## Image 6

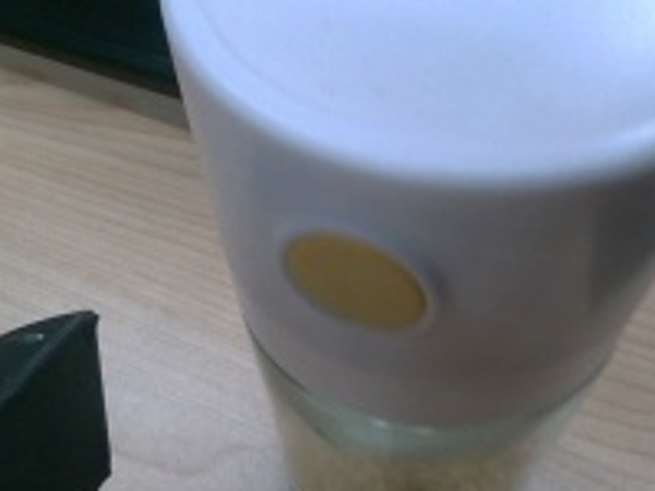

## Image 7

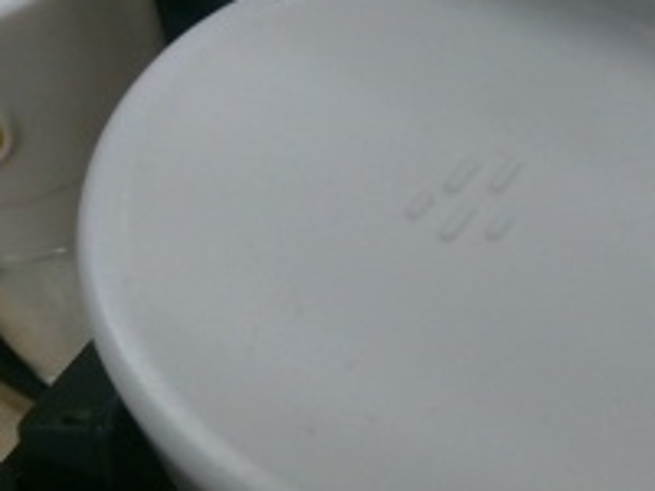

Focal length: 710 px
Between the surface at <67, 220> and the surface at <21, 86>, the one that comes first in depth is the surface at <21, 86>.
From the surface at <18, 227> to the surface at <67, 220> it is 0.8 cm.
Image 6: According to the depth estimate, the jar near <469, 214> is 6.9 cm from the camera.
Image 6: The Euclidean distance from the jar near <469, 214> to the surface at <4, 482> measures 5.3 cm.
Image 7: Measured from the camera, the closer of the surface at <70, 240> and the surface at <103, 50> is the surface at <103, 50>.
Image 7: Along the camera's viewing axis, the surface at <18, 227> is 12.2 cm out.
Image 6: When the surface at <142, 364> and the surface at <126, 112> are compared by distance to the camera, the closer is the surface at <142, 364>.
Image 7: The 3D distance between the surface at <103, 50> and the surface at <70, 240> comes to 3.9 cm.
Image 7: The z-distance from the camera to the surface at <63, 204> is 12.3 cm.
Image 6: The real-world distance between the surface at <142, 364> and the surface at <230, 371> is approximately 2.4 cm.
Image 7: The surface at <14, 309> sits 15.0 cm from the camera.
